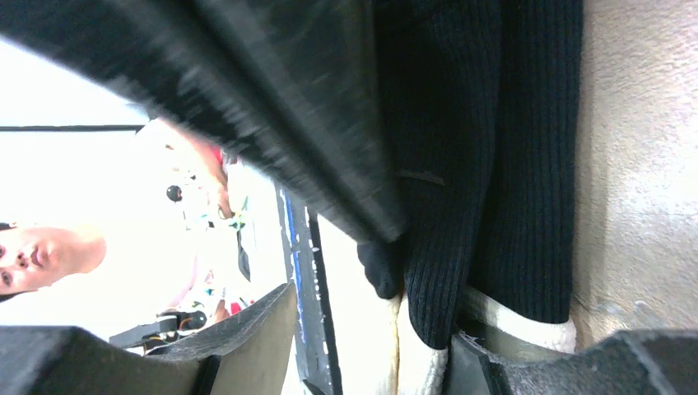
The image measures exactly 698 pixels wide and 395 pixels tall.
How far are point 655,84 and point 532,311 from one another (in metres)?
0.06

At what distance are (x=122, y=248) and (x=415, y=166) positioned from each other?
1131 millimetres

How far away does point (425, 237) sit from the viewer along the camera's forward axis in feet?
0.33

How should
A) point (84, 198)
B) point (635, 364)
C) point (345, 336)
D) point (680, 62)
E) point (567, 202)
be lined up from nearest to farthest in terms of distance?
point (635, 364), point (680, 62), point (567, 202), point (345, 336), point (84, 198)

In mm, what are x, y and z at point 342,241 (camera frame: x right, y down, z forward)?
(-8, 27, 243)

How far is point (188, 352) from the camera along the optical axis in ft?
0.23

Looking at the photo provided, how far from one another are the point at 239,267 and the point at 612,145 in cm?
106.7

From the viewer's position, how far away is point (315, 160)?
0.193ft

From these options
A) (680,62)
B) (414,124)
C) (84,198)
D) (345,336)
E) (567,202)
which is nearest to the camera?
(680,62)

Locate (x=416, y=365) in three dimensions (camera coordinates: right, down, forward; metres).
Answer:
(0.018, 0.048, 0.104)

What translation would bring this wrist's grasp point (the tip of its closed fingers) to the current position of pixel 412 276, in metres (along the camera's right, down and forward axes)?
(0.019, -0.015, -0.044)

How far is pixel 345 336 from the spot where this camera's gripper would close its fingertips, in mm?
131

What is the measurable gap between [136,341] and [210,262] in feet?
1.30

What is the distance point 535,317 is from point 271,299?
0.253 feet

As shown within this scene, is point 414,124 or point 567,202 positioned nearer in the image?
point 567,202

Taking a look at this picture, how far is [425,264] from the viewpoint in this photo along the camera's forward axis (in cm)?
10.0

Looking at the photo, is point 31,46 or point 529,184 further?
point 529,184

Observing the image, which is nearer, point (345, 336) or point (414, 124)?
point (414, 124)

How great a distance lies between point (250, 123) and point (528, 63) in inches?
2.78

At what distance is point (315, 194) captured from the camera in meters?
0.07

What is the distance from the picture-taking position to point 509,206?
0.09 meters

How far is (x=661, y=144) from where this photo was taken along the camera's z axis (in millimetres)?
68

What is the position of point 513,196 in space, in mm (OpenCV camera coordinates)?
(41, -2, 93)

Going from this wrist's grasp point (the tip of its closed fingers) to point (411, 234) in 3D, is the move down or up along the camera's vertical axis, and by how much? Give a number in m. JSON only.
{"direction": "up", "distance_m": 0.026}

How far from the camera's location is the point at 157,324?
72.4 cm

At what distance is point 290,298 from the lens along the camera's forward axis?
0.400ft

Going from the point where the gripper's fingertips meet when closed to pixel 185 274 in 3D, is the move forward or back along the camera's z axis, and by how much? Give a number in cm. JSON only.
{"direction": "forward", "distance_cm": 90.1}
